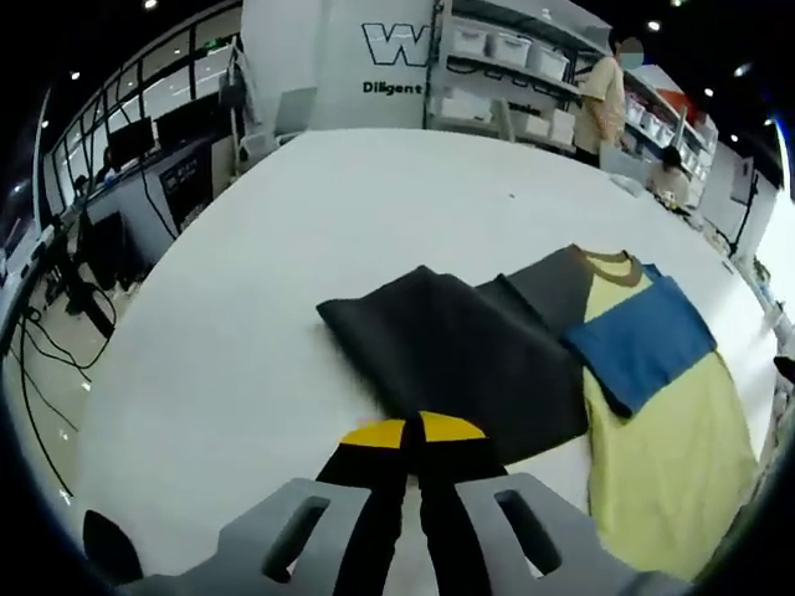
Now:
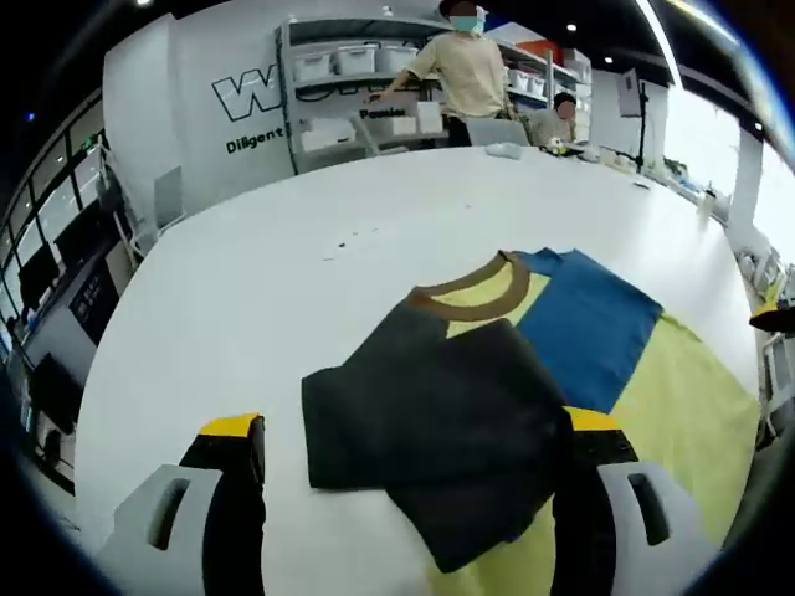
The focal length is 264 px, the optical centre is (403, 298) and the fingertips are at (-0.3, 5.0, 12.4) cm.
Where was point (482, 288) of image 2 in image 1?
[613, 266]
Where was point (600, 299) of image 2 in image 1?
[681, 313]
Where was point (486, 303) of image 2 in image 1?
[614, 275]
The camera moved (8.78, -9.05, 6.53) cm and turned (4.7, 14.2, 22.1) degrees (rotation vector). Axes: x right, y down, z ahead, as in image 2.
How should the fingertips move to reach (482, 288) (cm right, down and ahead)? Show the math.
Same point in image 1: (613, 266)
Lens distortion: too large to triangulate
Depth: about 24.7 cm
Right of the camera: about 7.6 cm
Down from the camera: about -0.9 cm
Offset = (right, down, depth) - fingertips = (7.6, -0.9, 24.7) - (-0.3, 5.0, 12.4) = (7.9, -5.9, 12.3) cm
Between the fingers? no
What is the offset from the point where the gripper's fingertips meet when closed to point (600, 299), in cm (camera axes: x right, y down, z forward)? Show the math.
Same point in image 1: (681, 313)
Lens distortion: too large to triangulate
Depth: about 21.9 cm
Right of the camera: about 20.5 cm
Down from the camera: about 0.2 cm
Offset = (right, down, depth) - fingertips = (20.5, 0.2, 21.9) - (-0.3, 5.0, 12.4) = (20.8, -4.8, 9.5) cm
Between the fingers? no
